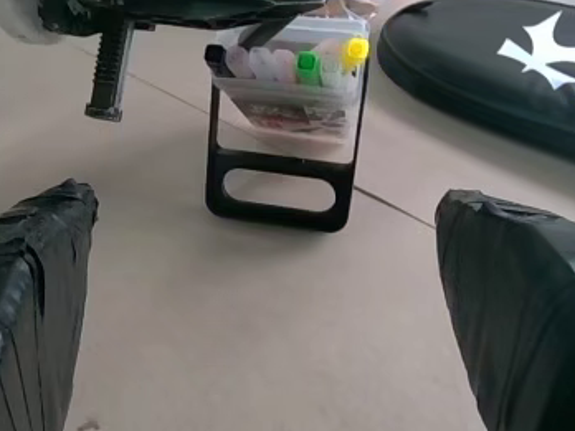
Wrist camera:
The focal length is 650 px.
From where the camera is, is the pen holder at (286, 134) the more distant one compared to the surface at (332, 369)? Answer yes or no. yes
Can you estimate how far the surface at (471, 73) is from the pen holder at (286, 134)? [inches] around 6.3 in
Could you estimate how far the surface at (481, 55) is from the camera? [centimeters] around 46.9 cm
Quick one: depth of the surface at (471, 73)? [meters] around 0.454 m
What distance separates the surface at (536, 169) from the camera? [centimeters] around 41.7 cm
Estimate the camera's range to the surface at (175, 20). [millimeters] around 247 mm
